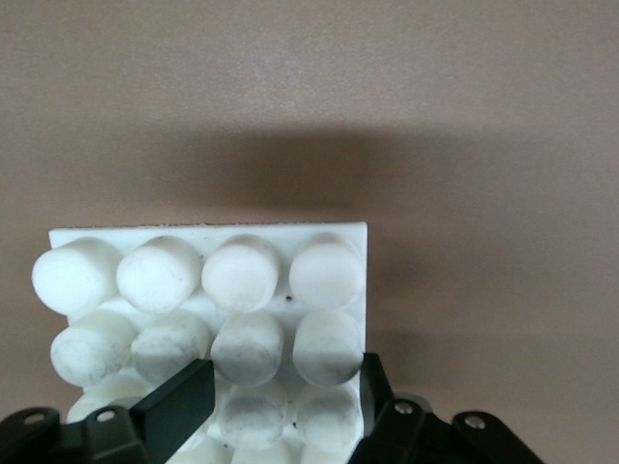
1. Could you work out the distance between the surface at x=112, y=41 and the surface at x=564, y=77, in cm?
~16.5 centimetres
2. Where along the depth axis is the surface at x=172, y=304, counting from the camera, in cm?
~13.1 centimetres
3. the depth at the surface at x=288, y=118, in cm?
~14.1 centimetres
4. Estimate how far from the lens the surface at x=288, y=354 is. Give it in cm.
~15.0 centimetres
